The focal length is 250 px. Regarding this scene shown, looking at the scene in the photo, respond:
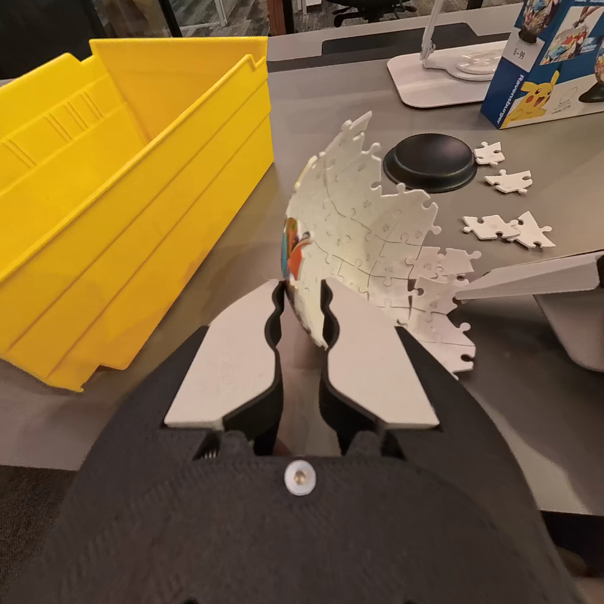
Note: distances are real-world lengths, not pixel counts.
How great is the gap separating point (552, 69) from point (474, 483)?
372mm

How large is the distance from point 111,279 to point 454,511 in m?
0.180

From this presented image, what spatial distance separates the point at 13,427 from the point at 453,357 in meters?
0.295

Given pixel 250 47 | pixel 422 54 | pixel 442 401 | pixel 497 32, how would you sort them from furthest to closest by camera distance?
pixel 497 32 → pixel 422 54 → pixel 250 47 → pixel 442 401

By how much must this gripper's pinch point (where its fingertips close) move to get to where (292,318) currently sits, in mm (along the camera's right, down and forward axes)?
(-7, 23, 49)

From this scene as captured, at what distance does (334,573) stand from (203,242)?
222 millimetres

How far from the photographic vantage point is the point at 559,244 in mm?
198

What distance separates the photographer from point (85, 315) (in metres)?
0.141

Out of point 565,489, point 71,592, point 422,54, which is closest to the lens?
point 71,592

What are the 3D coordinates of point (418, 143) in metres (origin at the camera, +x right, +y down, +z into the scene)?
(0.121, -0.164, 0.263)

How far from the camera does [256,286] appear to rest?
0.691 ft

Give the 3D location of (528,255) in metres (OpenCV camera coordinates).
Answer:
(0.175, -0.036, 0.196)

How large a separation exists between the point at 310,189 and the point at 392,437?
0.374 feet

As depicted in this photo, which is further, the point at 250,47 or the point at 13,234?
the point at 13,234

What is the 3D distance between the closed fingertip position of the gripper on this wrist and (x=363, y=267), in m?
0.051

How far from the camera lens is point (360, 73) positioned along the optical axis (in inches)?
15.38

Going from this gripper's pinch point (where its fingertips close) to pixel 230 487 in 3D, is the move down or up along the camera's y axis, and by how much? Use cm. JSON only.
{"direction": "down", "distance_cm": 4.5}

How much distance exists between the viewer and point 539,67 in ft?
0.768

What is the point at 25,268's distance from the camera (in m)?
0.108

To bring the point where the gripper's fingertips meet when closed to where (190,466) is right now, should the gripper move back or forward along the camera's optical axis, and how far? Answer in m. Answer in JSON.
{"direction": "back", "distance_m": 0.092}

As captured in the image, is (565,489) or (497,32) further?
(497,32)

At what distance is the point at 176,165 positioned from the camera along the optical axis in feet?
0.543

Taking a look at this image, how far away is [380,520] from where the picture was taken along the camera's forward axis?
0.143 ft

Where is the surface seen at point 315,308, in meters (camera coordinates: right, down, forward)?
(0.008, 0.004, 0.142)

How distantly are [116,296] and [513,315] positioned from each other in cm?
26.0

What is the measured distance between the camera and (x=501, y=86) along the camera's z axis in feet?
0.876
